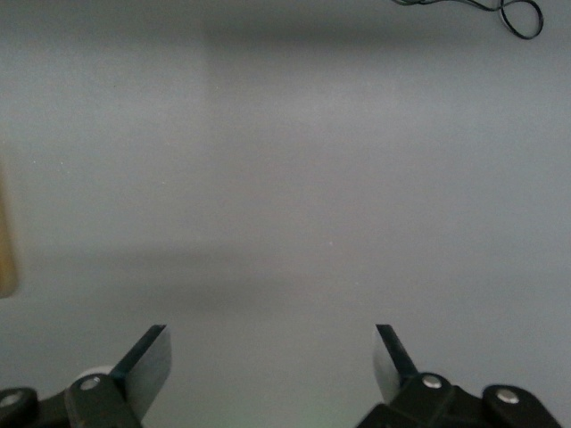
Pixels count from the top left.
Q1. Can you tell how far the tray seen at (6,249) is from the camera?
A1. Approximately 56.9 cm

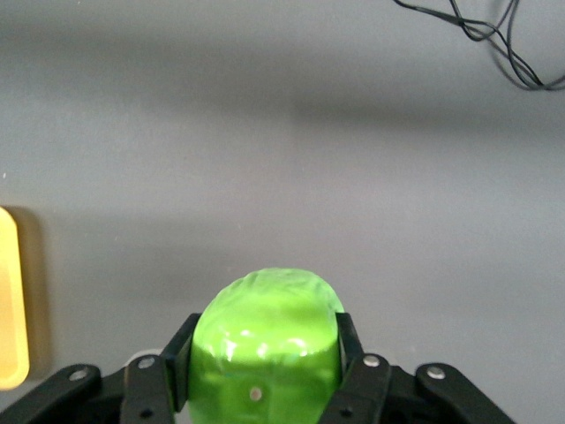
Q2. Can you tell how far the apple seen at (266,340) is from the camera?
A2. Approximately 12.3 cm

